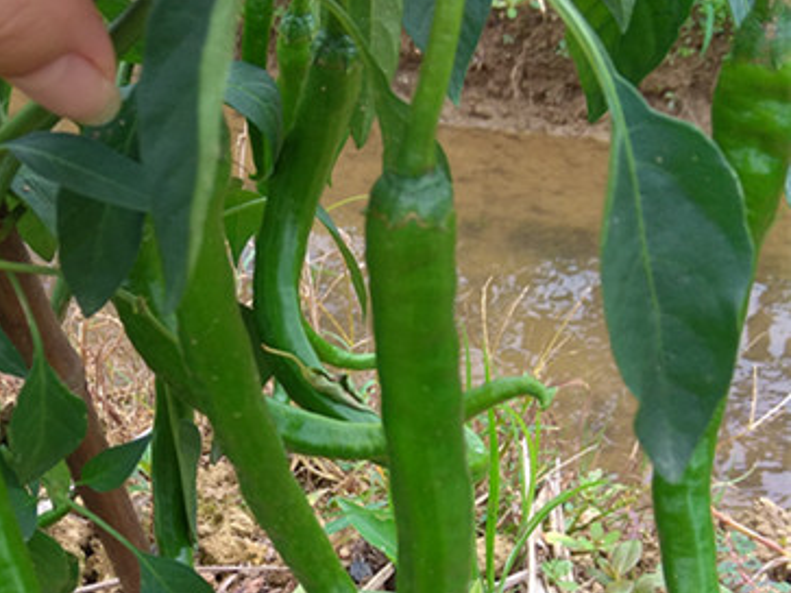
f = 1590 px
The green leaf at pixel (672,275) is approximately 3 centimeters in width.
Measured end to end, the green leaf at pixel (672,275) is approximately 8 centimeters.
The actual distance between the green chili pepper at pixel (426,476) and the green leaf at pixel (672,275) is close to 8 centimeters.
